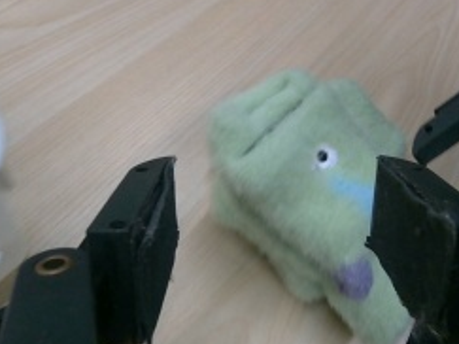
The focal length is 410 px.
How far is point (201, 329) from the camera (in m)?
0.161
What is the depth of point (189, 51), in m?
0.239
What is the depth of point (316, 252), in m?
0.146
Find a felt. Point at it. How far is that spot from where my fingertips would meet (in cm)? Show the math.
Where the fingertips would meet: pixel (278, 184), depth ≈ 11.4 cm
Felt: pixel (301, 137), depth ≈ 15.8 cm
Ahead = object depth - fingertip depth = 15.8 - 11.4 = 4.4 cm
Right of the fingertips ≈ 1.3 cm
Down from the fingertips ≈ -1.5 cm
Total distance = √(ahead² + right² + down²) = √(4.4² + 1.3² + (-1.5)²) = 4.8 cm
